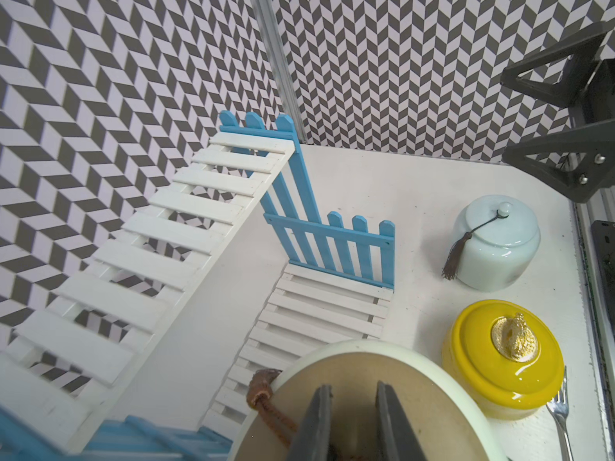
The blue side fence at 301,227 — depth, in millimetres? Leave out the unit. 415
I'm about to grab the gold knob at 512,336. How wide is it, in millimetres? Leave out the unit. 43
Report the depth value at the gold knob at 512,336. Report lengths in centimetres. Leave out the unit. 29.7
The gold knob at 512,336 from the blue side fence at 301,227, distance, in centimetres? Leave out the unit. 30.4
